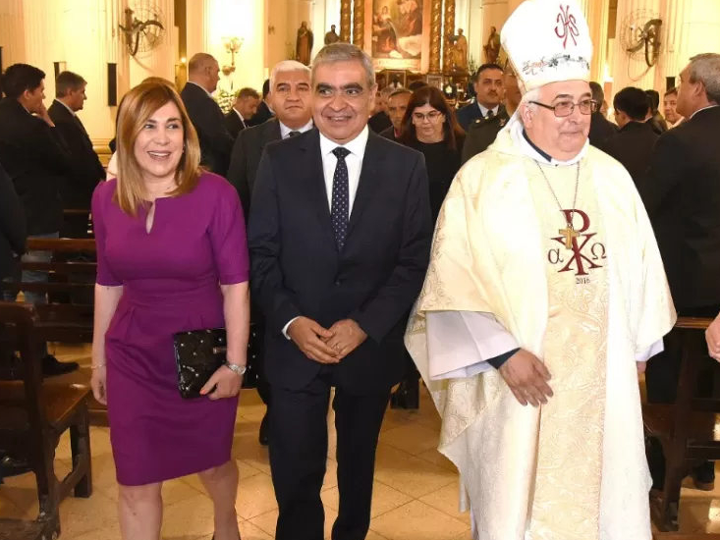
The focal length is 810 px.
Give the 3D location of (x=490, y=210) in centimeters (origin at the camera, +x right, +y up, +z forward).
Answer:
(39, 18, 244)

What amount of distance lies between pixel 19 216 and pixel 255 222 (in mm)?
1858

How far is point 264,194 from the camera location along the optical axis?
8.74 ft

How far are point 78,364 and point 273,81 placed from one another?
2.53 metres

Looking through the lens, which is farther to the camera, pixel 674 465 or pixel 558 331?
pixel 674 465

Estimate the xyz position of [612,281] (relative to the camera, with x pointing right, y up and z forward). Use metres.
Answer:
(0.78, -0.03, 2.48)

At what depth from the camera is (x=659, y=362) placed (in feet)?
12.8

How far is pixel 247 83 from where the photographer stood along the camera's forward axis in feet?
55.1

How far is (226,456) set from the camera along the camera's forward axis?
279 centimetres

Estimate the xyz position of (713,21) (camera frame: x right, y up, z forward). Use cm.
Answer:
(469, 330, 1055)

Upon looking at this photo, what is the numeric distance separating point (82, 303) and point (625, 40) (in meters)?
9.01

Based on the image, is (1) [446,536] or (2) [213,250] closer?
(2) [213,250]

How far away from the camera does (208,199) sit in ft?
8.39

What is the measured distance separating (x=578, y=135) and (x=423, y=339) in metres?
0.82

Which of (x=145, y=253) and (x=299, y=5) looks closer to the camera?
(x=145, y=253)

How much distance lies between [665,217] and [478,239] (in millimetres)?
1714

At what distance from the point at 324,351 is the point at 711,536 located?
68.7 inches

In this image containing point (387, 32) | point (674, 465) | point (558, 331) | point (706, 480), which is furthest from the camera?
point (387, 32)

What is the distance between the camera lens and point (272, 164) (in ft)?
8.79

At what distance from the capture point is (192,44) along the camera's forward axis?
57.0ft

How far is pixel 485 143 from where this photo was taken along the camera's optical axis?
4645 mm

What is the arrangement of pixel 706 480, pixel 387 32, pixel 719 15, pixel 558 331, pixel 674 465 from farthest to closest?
pixel 387 32 > pixel 719 15 > pixel 706 480 > pixel 674 465 > pixel 558 331

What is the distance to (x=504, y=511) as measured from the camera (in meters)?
2.48
